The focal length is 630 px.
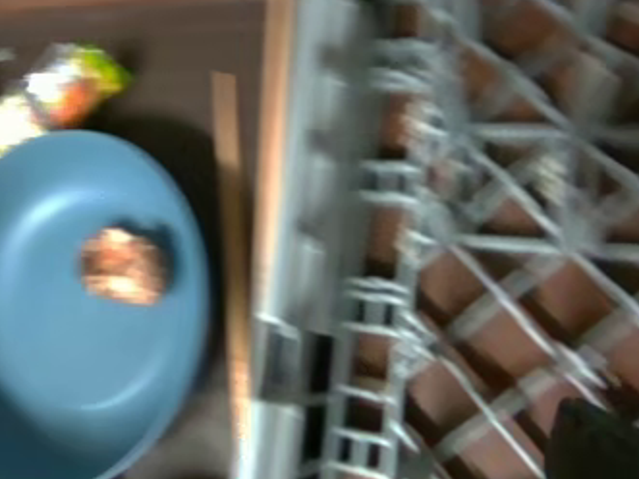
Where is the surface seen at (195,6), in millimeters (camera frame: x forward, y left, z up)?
(392, 79, 149)

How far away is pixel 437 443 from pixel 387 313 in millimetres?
64

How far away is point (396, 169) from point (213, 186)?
0.109m

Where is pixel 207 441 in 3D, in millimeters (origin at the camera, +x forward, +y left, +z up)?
(338, 61, -110)

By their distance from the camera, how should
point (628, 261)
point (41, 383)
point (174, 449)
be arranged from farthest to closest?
1. point (41, 383)
2. point (174, 449)
3. point (628, 261)

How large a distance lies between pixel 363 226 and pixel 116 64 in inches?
8.11

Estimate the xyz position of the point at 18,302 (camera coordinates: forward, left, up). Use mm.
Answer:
(387, 196, -41)

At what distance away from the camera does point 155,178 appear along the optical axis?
0.328 m

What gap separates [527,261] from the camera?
0.305 m

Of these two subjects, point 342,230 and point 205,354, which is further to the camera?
point 205,354

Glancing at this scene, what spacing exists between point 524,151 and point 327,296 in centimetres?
11.7

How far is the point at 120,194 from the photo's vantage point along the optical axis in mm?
365

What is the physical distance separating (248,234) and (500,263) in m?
0.133

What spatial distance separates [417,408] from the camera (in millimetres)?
313

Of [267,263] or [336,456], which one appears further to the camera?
[336,456]

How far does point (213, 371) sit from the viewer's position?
34.5cm

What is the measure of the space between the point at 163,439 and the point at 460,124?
23.2 centimetres

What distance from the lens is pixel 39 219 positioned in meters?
0.384

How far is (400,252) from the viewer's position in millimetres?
325

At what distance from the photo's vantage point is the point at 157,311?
1.179 ft

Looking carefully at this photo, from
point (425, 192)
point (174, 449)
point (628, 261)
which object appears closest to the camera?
point (628, 261)

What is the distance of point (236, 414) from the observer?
0.336 meters

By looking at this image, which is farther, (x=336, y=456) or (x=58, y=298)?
(x=58, y=298)
